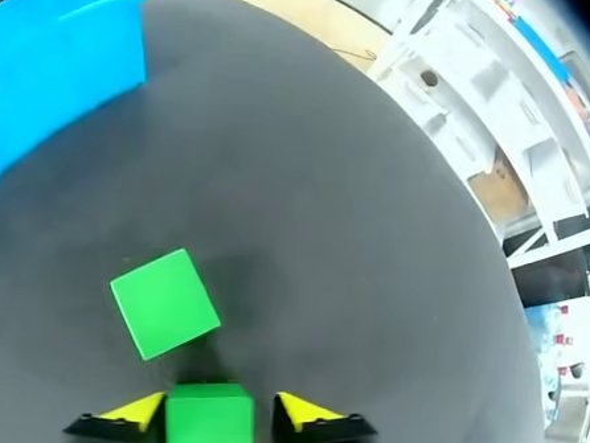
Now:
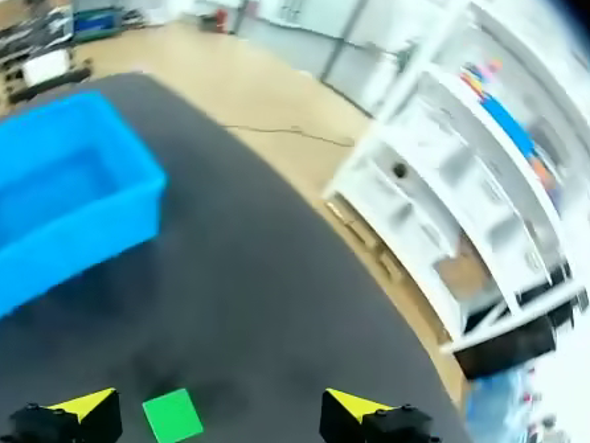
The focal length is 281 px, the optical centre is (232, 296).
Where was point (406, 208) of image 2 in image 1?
[438, 118]
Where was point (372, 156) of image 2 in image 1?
[398, 63]
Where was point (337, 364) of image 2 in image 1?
[411, 233]
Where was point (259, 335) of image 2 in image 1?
[301, 180]
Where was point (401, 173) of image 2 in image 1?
[431, 82]
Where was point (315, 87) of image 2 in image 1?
[328, 3]
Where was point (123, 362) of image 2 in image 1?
[95, 230]
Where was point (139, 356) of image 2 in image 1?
[118, 217]
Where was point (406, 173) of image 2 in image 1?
[437, 83]
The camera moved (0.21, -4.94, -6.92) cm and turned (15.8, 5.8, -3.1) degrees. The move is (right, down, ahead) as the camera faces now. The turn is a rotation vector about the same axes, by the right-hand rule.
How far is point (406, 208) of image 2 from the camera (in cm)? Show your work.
In image 1: (438, 118)
Lens distortion: too large to triangulate
Estimated depth ~ 111.2 cm
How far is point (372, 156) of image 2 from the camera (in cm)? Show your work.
In image 1: (398, 63)
Lens distortion: too large to triangulate
Estimated depth ~ 106.5 cm
